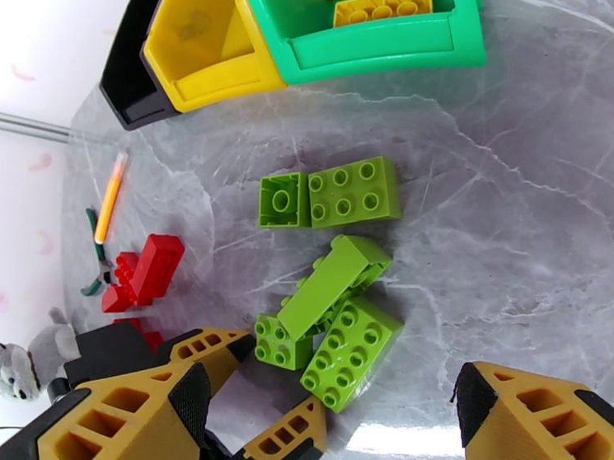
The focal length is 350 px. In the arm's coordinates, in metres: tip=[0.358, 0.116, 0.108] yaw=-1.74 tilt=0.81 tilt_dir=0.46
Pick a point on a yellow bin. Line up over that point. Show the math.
Yellow bin: at (213, 82)
Going straight down, the gripper lands at: (433, 325)
Error right in the image ≈ -0.135 m
Error up in the image ≈ 0.162 m
Image right, in the arm's axes = (cos(yaw), sin(yaw)) = (cos(-1.74), sin(-1.74)) = (-0.168, -0.986)
Image up, in the arm's axes = (-sin(yaw), cos(yaw)) = (0.986, -0.168)
Move = error right · image right + error up · image up = -0.135 · (-0.168, -0.986) + 0.162 · (0.986, -0.168) = (0.182, 0.106) m
New position = tip + move = (0.358, 0.116) + (0.182, 0.106) = (0.540, 0.222) m
Length of the move = √(0.182² + 0.106²) = 0.211 m
Lined up to begin with (within 0.02 m)? 0.211 ≥ 0.02, so no
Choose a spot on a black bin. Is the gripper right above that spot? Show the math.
Black bin: at (128, 82)
Going straight down, the gripper lands at: (433, 325)
Error right in the image ≈ -0.298 m
Error up in the image ≈ 0.227 m
Image right, in the arm's axes = (cos(yaw), sin(yaw)) = (cos(-1.74), sin(-1.74)) = (-0.168, -0.986)
Image up, in the arm's axes = (-sin(yaw), cos(yaw)) = (0.986, -0.168)
Move = error right · image right + error up · image up = -0.298 · (-0.168, -0.986) + 0.227 · (0.986, -0.168) = (0.274, 0.256) m
New position = tip + move = (0.358, 0.116) + (0.274, 0.256) = (0.632, 0.372) m
Length of the move = √(0.274² + 0.256²) = 0.375 m
Lined up (within 0.02 m)? 0.375 ≥ 0.02, so no
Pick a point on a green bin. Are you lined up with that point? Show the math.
Green bin: at (379, 45)
Going straight down, the gripper lands at: (433, 325)
Error right in the image ≈ -0.007 m
Error up in the image ≈ 0.143 m
Image right, in the arm's axes = (cos(yaw), sin(yaw)) = (cos(-1.74), sin(-1.74)) = (-0.168, -0.986)
Image up, in the arm's axes = (-sin(yaw), cos(yaw)) = (0.986, -0.168)
Move = error right · image right + error up · image up = -0.007 · (-0.168, -0.986) + 0.143 · (0.986, -0.168) = (0.142, -0.017) m
New position = tip + move = (0.358, 0.116) + (0.142, -0.017) = (0.500, 0.099) m
Length of the move = √(0.142² + (-0.017)²) = 0.143 m
Lined up (within 0.02 m)? 0.143 ≥ 0.02, so no
